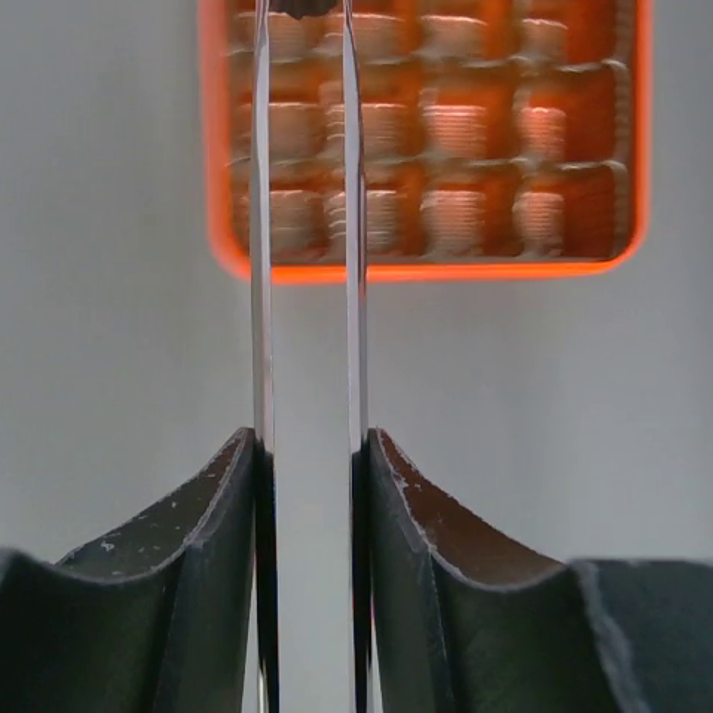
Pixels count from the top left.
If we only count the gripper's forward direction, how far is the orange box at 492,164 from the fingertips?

17.5 cm ahead.

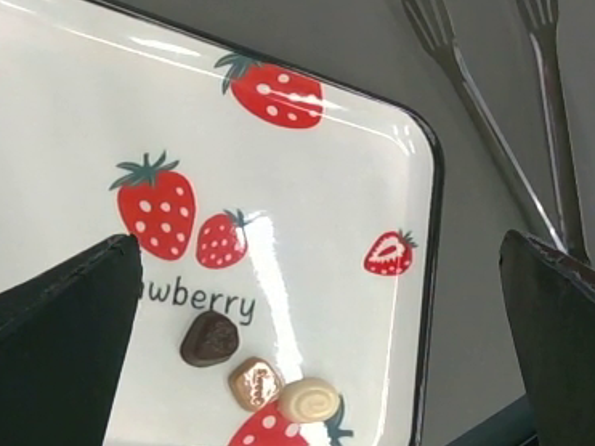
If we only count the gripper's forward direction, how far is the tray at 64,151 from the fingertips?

15.4 cm ahead.

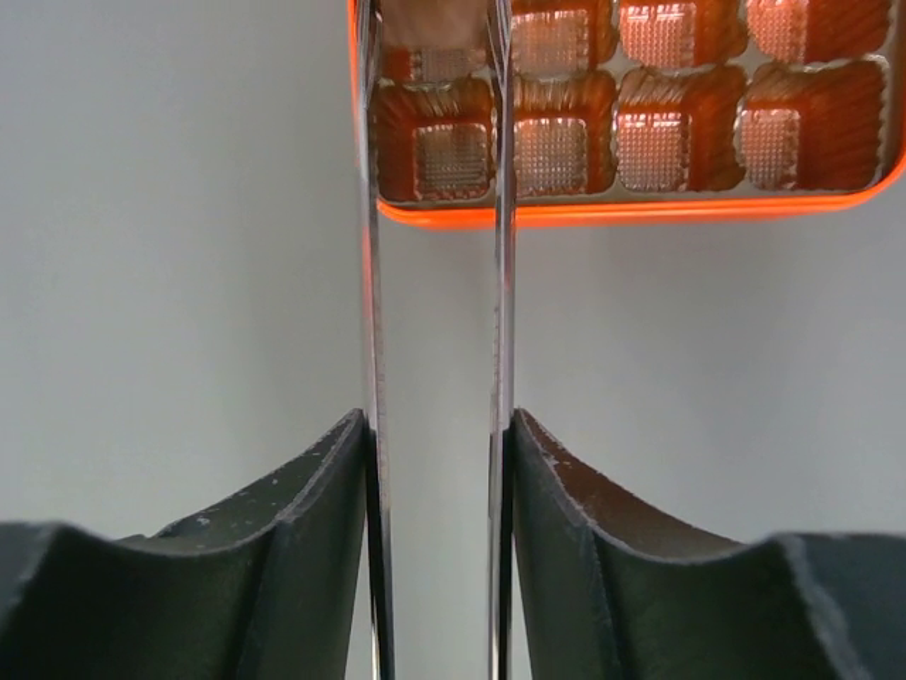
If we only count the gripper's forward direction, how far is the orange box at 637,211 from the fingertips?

7.5 cm ahead.

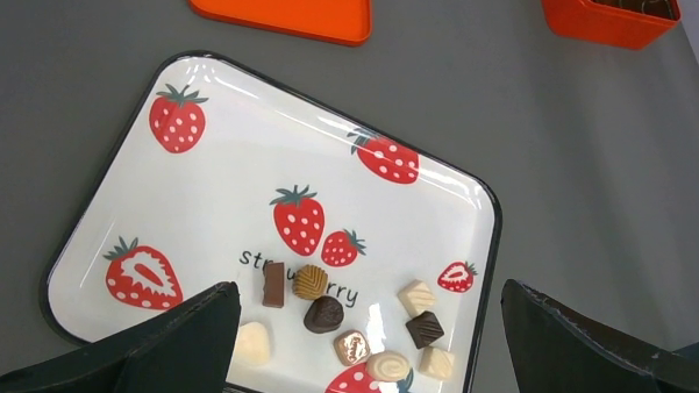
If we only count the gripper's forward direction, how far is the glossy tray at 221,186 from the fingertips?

19.8 cm ahead.

